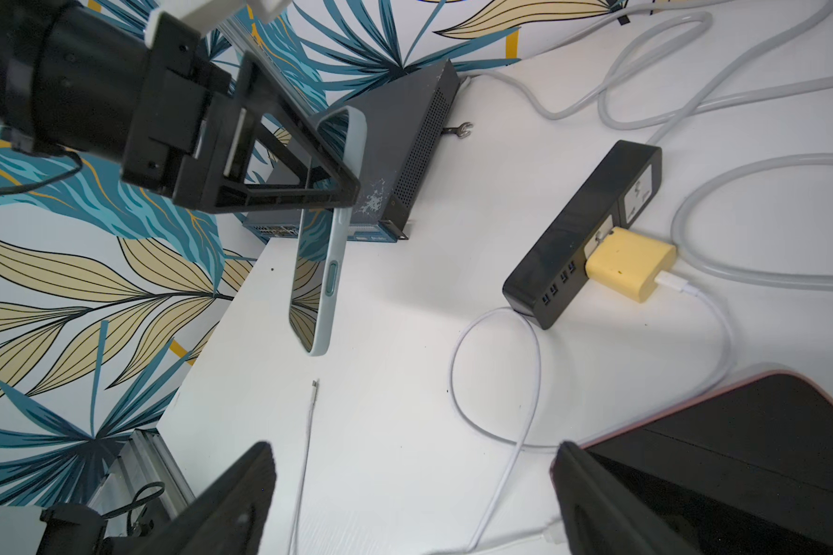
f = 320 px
is it lined up with the phone at pixel x=323, y=226 within 34 mm or not
(Y/N)
Answer: N
Please report the distance between the fingertips and the black power strip at pixel x=546, y=280. Give it in millimetres. A rough figure will do.
Answer: The fingertips are 185 mm from the black power strip at pixel x=546, y=280.
Let me know the depth of the phone at pixel x=323, y=226. Give it in millimetres. A rough figure will do.
Answer: I'd estimate 207 mm.
